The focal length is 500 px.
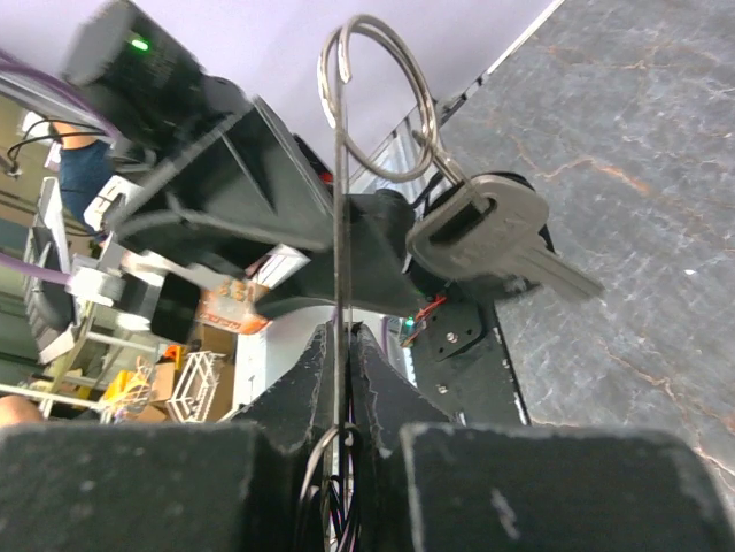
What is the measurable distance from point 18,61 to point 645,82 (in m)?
0.738

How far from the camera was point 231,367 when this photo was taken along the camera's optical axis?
2.765 metres

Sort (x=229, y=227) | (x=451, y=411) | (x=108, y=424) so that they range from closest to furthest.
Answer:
1. (x=108, y=424)
2. (x=229, y=227)
3. (x=451, y=411)

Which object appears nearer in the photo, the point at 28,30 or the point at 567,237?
the point at 567,237

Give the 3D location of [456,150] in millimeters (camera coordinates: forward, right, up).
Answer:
(635, 112, 160)

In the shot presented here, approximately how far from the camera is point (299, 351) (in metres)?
0.788

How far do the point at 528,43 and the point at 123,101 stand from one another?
0.496 m

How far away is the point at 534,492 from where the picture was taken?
31 mm

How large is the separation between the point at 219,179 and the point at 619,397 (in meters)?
0.320

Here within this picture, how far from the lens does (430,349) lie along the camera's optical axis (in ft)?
1.763

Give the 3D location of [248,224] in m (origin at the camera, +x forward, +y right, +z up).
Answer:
(0.220, -0.053, 0.023)

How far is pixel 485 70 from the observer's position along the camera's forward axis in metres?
0.717

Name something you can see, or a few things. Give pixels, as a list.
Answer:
- keyring (338,219)
- small split ring (377,106)
- black-headed key (479,234)

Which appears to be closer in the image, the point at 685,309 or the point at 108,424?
the point at 108,424

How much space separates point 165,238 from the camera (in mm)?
243

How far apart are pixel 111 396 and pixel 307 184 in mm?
3755

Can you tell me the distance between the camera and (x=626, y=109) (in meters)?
0.450

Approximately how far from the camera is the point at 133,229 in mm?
235
